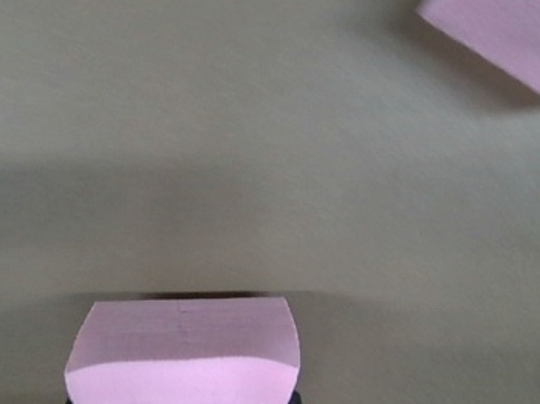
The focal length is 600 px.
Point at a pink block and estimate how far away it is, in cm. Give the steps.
Pixel: (183, 356)
Opposite edges: (68, 362), (298, 356)
Size in the image = √((298 − 68)² + (362 − 356)²) = 230 px
Actual size ≈ 5.3 cm
Distance = focal length × actual size ÷ size in the image = 600 × 5.3 ÷ 230 = 13.8 cm
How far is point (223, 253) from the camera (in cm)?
21.3
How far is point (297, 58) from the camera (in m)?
0.206
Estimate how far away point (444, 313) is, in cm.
21.2
